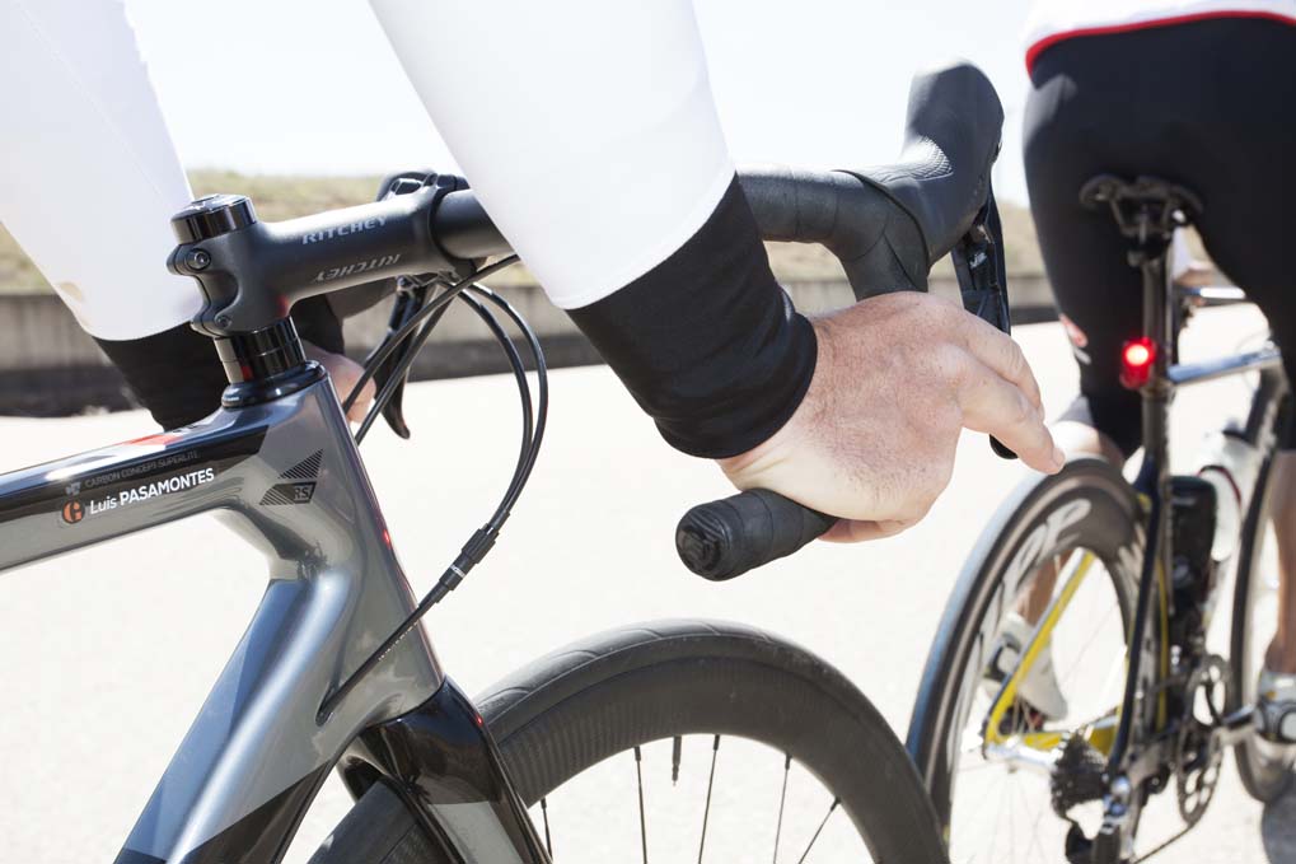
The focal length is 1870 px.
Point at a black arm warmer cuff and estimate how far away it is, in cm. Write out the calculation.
Position in the image: (707, 339)
Edge pixels: (726, 456), (731, 183)
Span in the image = √((731 - 726)² + (456 - 183)²) = 273 px
Actual span ≈ 10.9 cm
Distance = focal length · actual span / span in the image = 1870 · 10.9 / 273 = 74.7 cm
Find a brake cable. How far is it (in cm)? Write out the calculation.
Position in the image: (524, 458)
Edge pixels: (322, 719), (500, 260)
Span in the image = √((500 - 322)² + (719 - 260)²) = 492 px
Actual span ≈ 23.5 cm
Distance = focal length · actual span / span in the image = 1870 · 23.5 / 492 = 89.3 cm
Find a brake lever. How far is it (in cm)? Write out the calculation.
Position in the image: (983, 278)
Edge pixels: (992, 190), (1002, 457)
Span in the image = √((1002 - 992)² + (457 - 190)²) = 267 px
Actual span ≈ 12.5 cm
Distance = focal length · actual span / span in the image = 1870 · 12.5 / 267 = 87.5 cm
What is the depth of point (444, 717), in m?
0.864
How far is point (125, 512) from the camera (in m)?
0.762
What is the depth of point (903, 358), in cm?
79.9
